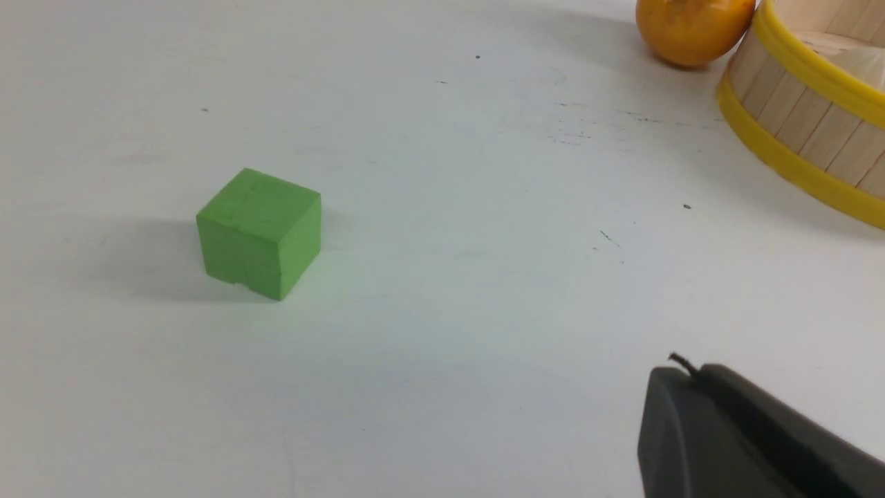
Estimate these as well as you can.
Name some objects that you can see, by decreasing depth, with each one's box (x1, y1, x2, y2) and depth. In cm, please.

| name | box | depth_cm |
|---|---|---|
| orange fruit | [635, 0, 756, 67] | 44.0 |
| wooden basket | [718, 0, 885, 229] | 36.9 |
| green cube | [196, 169, 321, 300] | 24.1 |

